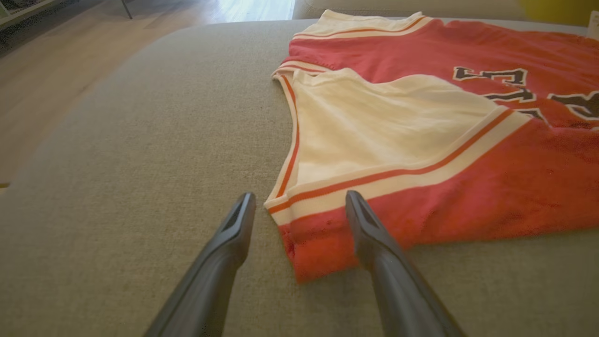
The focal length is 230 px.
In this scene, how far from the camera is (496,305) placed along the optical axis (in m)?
0.11

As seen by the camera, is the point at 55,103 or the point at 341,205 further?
the point at 55,103

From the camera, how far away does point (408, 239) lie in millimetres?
112

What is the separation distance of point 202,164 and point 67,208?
0.299ft

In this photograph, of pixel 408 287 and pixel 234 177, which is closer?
pixel 408 287

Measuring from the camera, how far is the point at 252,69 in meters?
0.23

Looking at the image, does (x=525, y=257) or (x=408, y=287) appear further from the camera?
(x=525, y=257)

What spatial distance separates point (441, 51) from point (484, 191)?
0.17m

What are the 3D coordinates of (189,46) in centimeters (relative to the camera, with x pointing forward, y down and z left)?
(29.2, -17.3, 14.4)

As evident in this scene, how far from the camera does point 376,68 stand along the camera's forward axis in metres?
0.21

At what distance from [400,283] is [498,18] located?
743mm

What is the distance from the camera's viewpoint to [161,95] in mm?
214

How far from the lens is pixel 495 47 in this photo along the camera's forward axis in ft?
0.75

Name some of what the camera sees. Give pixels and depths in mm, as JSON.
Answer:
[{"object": "garment", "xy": [398, 121], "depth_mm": 155}]

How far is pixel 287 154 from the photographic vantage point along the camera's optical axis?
0.517ft

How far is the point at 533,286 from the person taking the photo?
11.0 centimetres

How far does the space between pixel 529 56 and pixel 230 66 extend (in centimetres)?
30.4

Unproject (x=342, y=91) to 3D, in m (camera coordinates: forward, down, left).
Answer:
(0.174, -0.067, -0.032)
